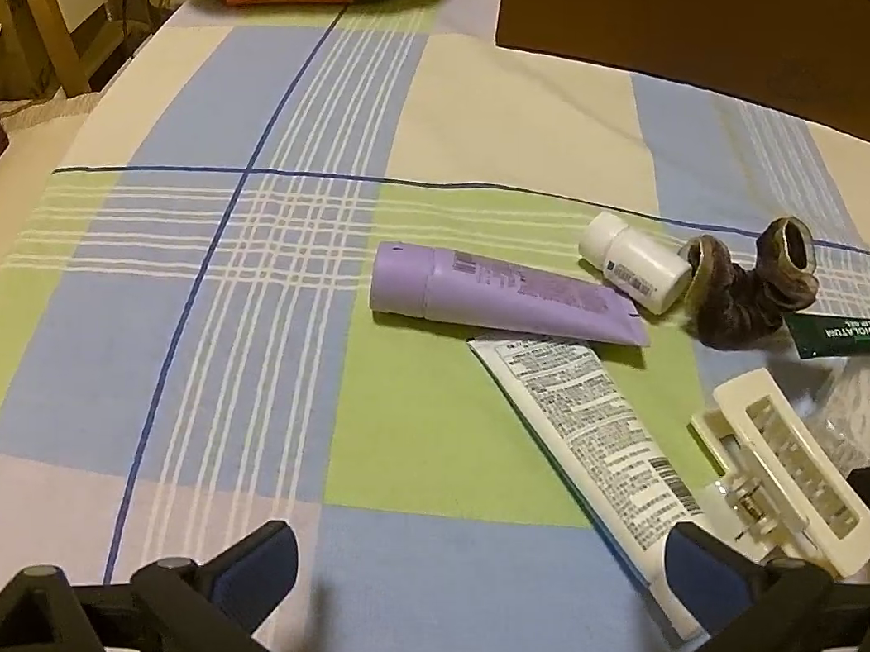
Question: Would a 1cm slot accommodate the purple tube located at x=423, y=283 widthwise?
Answer: No.

Question: What's your best estimate of how long the small white bottle located at x=649, y=271 is?
Answer: 5.1cm.

Question: What distance separates the purple tube located at x=423, y=283 from the camera?
Answer: 22.9cm.

Question: Could you estimate how far the white tube located at x=561, y=391 is from the camera?
Answer: 22.5cm.

Question: Let me know whether the small white bottle located at x=649, y=271 exceeds 6cm in width.
Answer: No.

